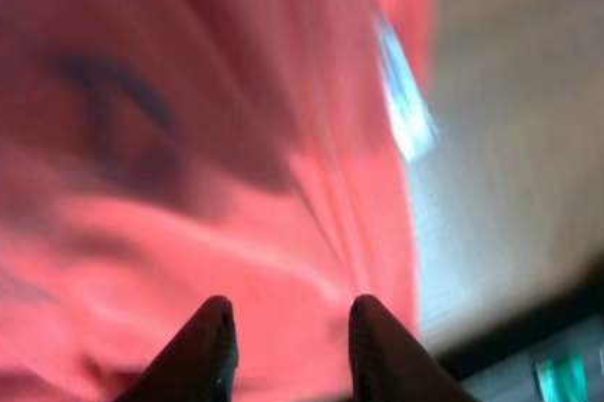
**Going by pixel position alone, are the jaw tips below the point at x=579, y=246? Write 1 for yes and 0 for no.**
1.

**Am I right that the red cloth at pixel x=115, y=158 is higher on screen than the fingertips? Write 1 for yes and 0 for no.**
1.

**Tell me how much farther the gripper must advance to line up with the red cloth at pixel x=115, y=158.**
About 4 centimeters, forward only.

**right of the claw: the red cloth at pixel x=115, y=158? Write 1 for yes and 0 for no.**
0

